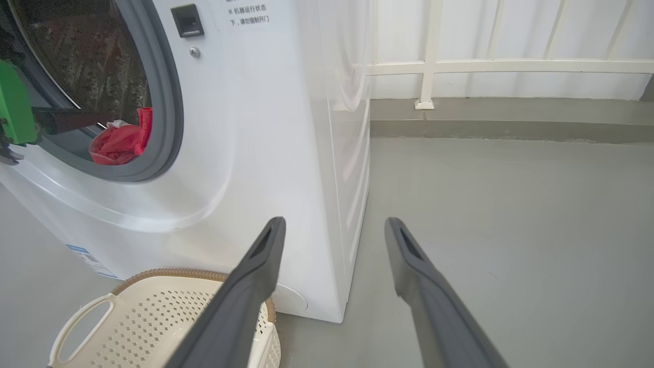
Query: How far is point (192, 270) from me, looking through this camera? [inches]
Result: The camera is 16.4 in from point (192, 270).
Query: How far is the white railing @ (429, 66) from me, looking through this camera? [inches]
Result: The camera is 37.4 in from the white railing @ (429, 66).
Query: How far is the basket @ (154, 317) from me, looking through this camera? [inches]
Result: The camera is 17.8 in from the basket @ (154, 317).
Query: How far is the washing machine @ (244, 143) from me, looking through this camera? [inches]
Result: The camera is 9.1 in from the washing machine @ (244, 143).
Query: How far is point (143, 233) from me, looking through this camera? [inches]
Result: The camera is 15.1 in from point (143, 233).
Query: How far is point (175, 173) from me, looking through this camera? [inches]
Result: The camera is 12.1 in from point (175, 173).
